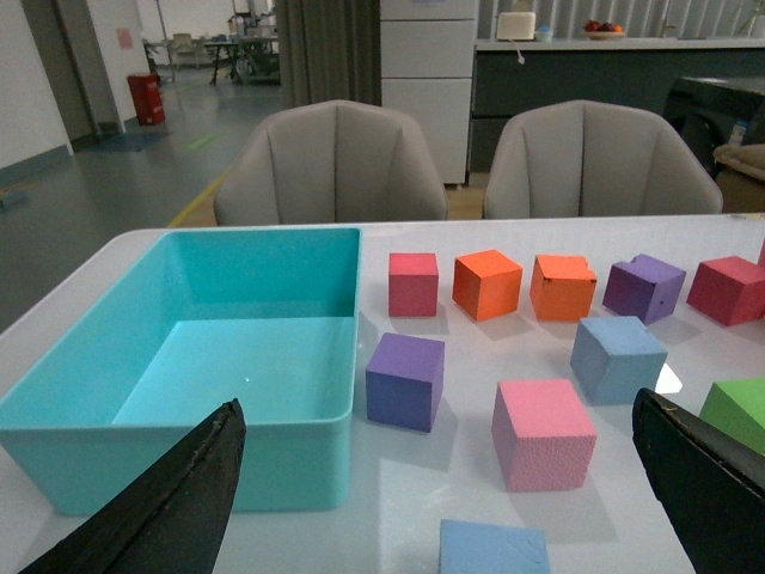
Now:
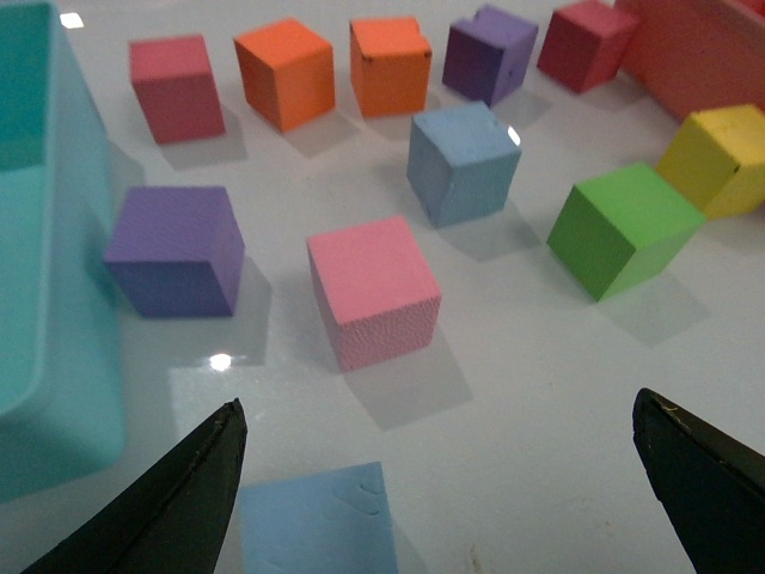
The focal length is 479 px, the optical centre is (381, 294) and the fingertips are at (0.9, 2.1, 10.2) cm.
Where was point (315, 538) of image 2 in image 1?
[493, 565]
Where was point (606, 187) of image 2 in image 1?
[742, 386]
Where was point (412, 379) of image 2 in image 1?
[566, 512]
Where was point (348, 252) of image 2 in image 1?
[527, 394]
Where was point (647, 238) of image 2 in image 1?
out of view
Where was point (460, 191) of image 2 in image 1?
[615, 376]
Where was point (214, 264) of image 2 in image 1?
[433, 387]
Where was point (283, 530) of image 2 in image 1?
[471, 553]
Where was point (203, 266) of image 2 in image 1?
[427, 385]
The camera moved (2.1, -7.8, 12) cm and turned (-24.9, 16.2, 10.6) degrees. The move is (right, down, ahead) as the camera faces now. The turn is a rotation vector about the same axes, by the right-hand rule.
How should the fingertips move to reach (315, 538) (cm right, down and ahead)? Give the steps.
Match in image 1: (493, 565)
Lens distortion: small
Corrected for the turn = (493, 565) rotated by (24.9, -16.2, -10.6) degrees = (372, 319)
Shift in y = 319 − 538 = -219 px
Pixels from centre = 319 − 294 = 25 px
Depth = (focal length × move down − pixels from centre × move ahead) / shift = (479 × (-7.8) − 25 × 12) / (-219) = (-3736.2 − 300) / (-219) = -4036.2 / (-219) = 18.4 cm
Right of the camera = (x − centre x) × depth / focal length = (315 − 381) × 18.4 / 479 = -2.5 cm
Down from the camera = (y − centre y) × depth / focal length = (538 − 294) × 18.4 / 479 = 9.4 cm
Offset = (right, down, depth) − fingertips = (-2.5, 9.4, 18.4) − (0.9, 2.1, 10.2) = (-3.4, 7.3, 8.2) cm
Is that point where the fingertips would close? no
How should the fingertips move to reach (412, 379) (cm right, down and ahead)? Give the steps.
Match in image 1: (566, 512)
Lens distortion: small
Corrected for the turn = (566, 512) rotated by (24.9, -16.2, -10.6) degrees = (426, 264)
Shift in y = 264 − 379 = -115 px
Pixels from centre = 264 − 294 = -30 px
Depth = (focal length × move down − pixels from centre × move ahead) / shift = (479 × (-7.8) − (-30) × 12) / (-115) = (-3736.2 − (-360)) / (-115) = -3376.2 / (-115) = 29.4 cm
Right of the camera = (x − centre x) × depth / focal length = (412 − 381) × 29.4 / 479 = 1.9 cm
Down from the camera = (y − centre y) × depth / focal length = (379 − 294) × 29.4 / 479 = 5.2 cm
Offset = (right, down, depth) − fingertips = (1.9, 5.2, 29.4) − (0.9, 2.1, 10.2) = (1.0, 3.1, 19.2) cm
Is that point where the fingertips would close? no
